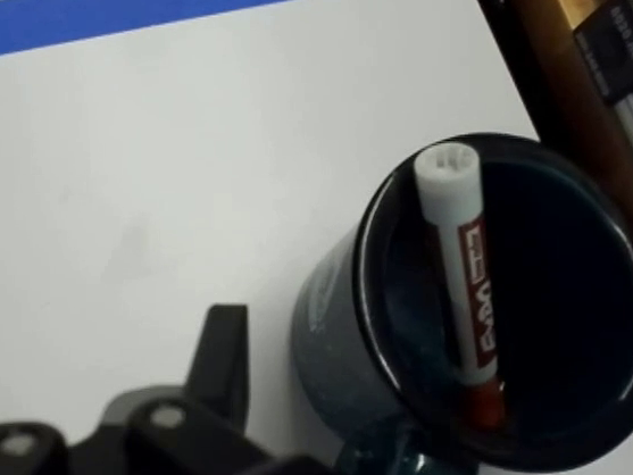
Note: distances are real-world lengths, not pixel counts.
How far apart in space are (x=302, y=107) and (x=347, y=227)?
0.181 feet

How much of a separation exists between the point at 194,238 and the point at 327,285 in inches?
2.78

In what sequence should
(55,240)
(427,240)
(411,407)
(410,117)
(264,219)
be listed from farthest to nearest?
(410,117) → (264,219) → (55,240) → (427,240) → (411,407)

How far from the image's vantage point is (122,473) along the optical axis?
112 millimetres

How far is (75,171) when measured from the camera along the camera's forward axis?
31.6 cm

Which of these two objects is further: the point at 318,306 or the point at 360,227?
the point at 318,306

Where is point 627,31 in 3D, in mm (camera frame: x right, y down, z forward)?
(126, -84, 339)

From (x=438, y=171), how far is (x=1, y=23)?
19.0cm

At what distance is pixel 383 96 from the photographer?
363 mm

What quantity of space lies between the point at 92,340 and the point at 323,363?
0.279ft

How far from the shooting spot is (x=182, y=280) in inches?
12.35

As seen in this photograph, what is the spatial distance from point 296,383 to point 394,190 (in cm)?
10.0

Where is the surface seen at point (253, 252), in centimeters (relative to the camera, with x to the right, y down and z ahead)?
(-2.4, 0.6, 32.5)

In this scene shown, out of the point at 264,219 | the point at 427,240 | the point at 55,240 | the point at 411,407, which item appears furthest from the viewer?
the point at 264,219

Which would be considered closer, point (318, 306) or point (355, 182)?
point (318, 306)

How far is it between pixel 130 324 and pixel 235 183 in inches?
2.76

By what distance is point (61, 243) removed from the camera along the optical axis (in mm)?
306

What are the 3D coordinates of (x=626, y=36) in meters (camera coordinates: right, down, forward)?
(0.126, -0.081, 0.340)

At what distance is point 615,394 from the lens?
0.251 m

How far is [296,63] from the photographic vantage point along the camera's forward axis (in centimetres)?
35.6

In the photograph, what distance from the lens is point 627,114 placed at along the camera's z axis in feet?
1.172

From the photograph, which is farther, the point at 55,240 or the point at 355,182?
the point at 355,182

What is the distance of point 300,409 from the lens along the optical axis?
31.1cm
